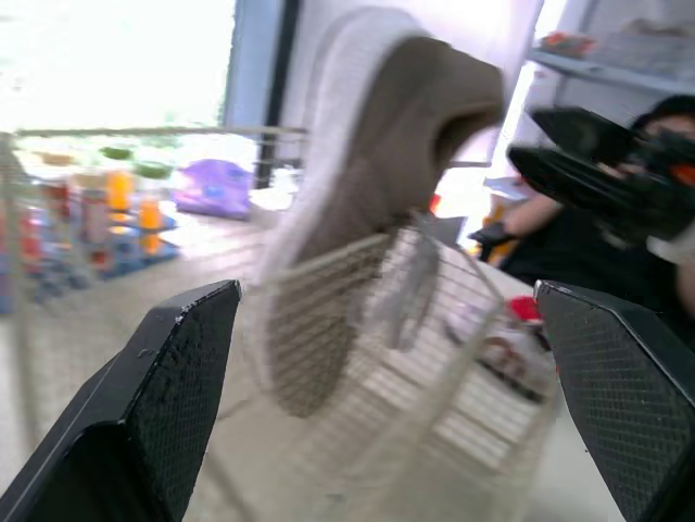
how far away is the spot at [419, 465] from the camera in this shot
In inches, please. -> Around 13.9in.
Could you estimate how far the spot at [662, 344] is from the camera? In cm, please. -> About 6.6cm.
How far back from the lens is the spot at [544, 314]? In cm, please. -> It's roughly 10.0cm from the lens.
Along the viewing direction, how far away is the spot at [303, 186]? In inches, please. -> Depth: 11.2in.
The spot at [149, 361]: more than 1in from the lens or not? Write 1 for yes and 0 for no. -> 1
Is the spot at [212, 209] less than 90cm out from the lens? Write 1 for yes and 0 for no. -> 1
